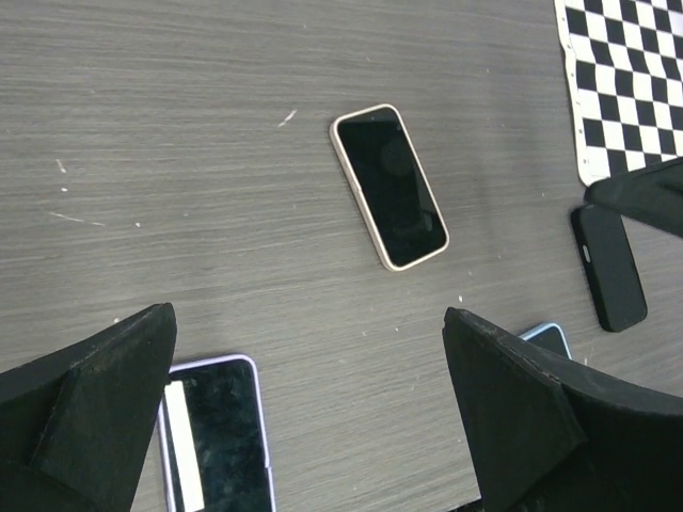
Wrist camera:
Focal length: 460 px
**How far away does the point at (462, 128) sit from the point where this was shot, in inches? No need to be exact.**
20 inches

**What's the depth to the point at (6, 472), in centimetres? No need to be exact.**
7 centimetres

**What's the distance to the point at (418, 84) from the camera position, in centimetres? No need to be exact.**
48 centimetres

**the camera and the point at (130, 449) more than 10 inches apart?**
nope

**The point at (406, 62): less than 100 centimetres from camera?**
yep

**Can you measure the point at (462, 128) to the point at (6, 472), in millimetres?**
497 millimetres

